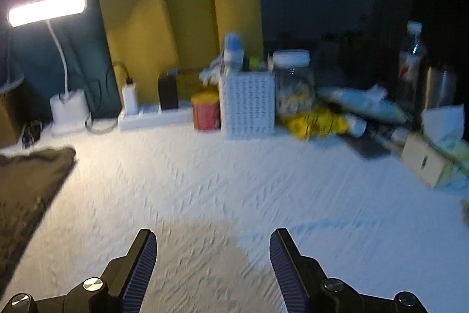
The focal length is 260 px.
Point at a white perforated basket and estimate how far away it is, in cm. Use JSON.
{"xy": [248, 93], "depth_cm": 43.9}
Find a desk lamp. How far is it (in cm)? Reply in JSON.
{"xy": [71, 112], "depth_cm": 54.7}
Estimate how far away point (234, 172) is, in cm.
37.4
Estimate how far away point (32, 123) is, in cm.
58.6
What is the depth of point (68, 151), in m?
0.404
